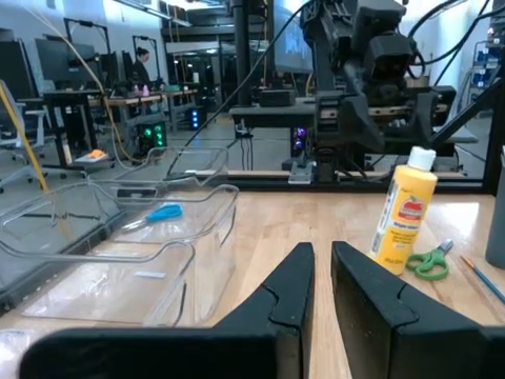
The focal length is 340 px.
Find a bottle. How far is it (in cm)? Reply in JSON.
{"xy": [413, 182], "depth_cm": 38.8}
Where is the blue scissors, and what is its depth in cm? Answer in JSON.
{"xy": [168, 212], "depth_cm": 64.3}
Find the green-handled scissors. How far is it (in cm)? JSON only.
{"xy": [423, 262], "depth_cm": 46.2}
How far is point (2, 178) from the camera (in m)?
4.005
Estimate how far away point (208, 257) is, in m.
0.367
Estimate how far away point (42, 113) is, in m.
3.706
